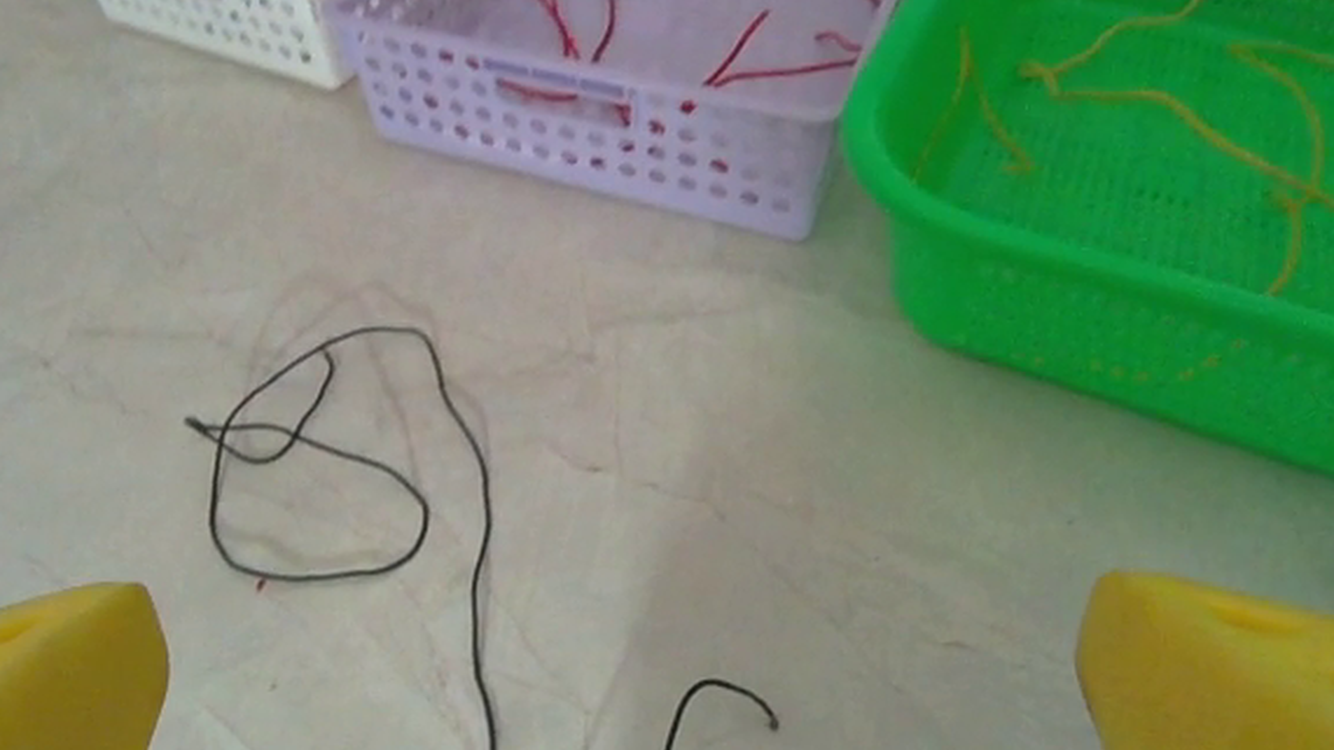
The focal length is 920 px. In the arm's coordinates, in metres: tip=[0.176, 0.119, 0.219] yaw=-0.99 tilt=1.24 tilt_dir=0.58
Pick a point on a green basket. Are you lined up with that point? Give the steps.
Green basket: at (1110, 272)
Where the gripper would land if lowered vertically: below the image
Offset right in the image ≈ 0.151 m
Offset up in the image ≈ 0.158 m
Image right, in the arm's axes = (cos(yaw), sin(yaw)) = (cos(-0.99), sin(-0.99)) = (0.549, -0.836)
Image up, in the arm's axes = (-sin(yaw), cos(yaw)) = (0.836, 0.549)
Move = offset right × image right + offset up × image up = 0.151 × (0.549, -0.836) + 0.158 × (0.836, 0.549) = (0.215, -0.039) m
Target = tip + move = (0.176, 0.119) + (0.215, -0.039) = (0.391, 0.080) m
Length of the move = √(0.215² + (-0.039)²) = 0.219 m
Lined up (within 0.02 m)? 0.219 ≥ 0.02, so no
